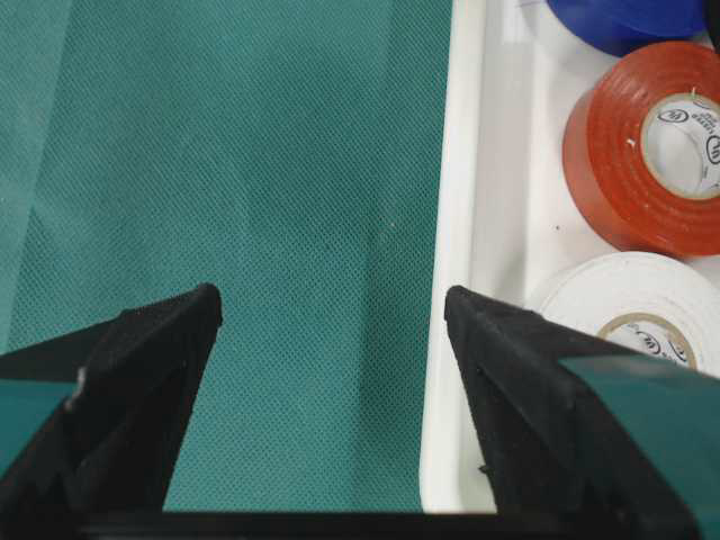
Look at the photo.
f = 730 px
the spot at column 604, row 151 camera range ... 23.5 cm
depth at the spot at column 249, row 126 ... 24.7 cm
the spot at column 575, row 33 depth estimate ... 25.9 cm
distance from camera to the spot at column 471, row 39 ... 21.4 cm
